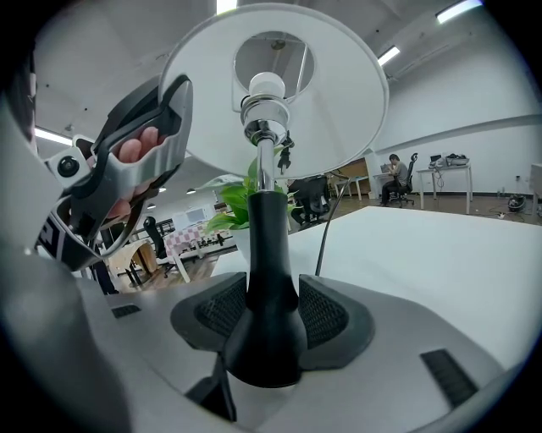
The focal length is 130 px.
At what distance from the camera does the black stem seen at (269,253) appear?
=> The black stem seen at (269,253) sits about 0.097 metres away.
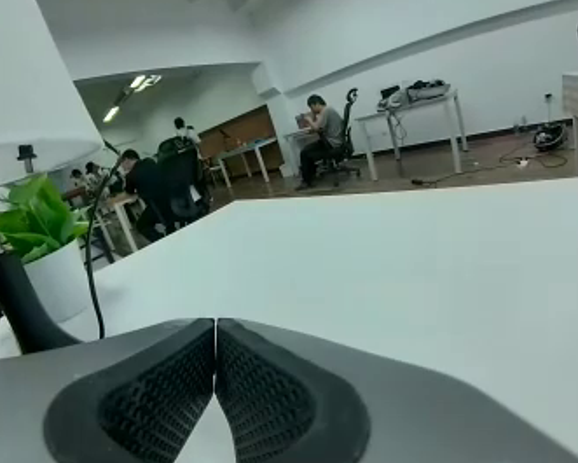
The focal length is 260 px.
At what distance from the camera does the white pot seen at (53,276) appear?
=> The white pot seen at (53,276) sits about 0.270 metres away.
